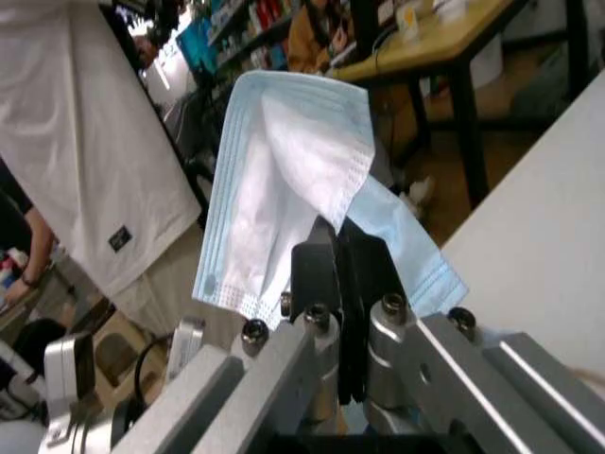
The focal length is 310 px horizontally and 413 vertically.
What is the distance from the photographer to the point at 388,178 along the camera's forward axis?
5.568 feet

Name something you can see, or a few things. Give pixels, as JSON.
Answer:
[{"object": "light-blue face mask", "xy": [284, 180]}]

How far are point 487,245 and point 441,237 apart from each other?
4.139ft

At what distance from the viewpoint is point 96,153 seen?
69.3 cm

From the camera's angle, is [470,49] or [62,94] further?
[470,49]

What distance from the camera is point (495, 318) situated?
0.982 feet

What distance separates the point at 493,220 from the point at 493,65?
2366 millimetres

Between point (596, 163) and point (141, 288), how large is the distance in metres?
0.879

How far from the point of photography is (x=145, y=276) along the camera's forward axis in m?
0.770

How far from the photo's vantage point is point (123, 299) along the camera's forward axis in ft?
2.569

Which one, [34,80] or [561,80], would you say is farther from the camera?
[561,80]

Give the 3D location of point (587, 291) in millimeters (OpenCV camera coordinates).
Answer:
(258, 42, 271)

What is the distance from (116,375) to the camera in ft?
5.844

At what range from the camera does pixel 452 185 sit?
5.696ft

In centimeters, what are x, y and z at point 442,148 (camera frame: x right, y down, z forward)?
(95.7, -41.0, 204.0)

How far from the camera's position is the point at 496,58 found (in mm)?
2203

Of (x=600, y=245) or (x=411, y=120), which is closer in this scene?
(x=600, y=245)

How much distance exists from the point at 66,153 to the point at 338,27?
4.639ft
